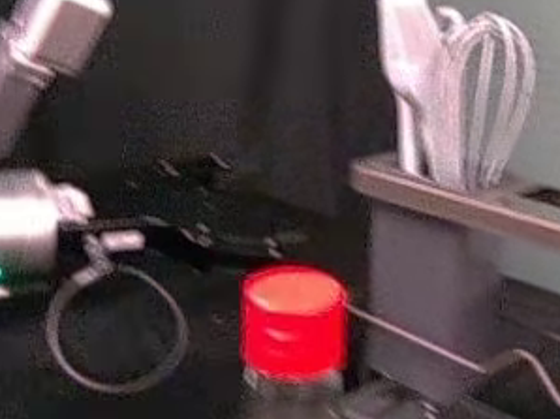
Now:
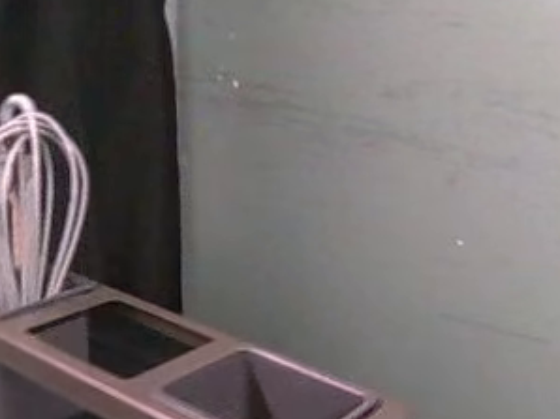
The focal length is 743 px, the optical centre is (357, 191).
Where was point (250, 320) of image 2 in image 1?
hidden
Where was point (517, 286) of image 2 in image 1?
out of view
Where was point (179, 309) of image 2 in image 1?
hidden
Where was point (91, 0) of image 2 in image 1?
out of view
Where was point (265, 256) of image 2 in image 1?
hidden
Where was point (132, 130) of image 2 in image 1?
[367, 75]
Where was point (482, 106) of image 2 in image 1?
out of view
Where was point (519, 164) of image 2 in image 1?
out of view
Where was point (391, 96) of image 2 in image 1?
out of view
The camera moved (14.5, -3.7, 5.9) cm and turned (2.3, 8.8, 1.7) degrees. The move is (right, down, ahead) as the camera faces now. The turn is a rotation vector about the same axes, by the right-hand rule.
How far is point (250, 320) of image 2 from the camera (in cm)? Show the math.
In image 1: hidden, so can't triangulate
Depth by eye ≈ 100.6 cm
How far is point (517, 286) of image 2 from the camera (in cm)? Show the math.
In image 1: out of view, so can't triangulate
Depth by eye ≈ 80.1 cm
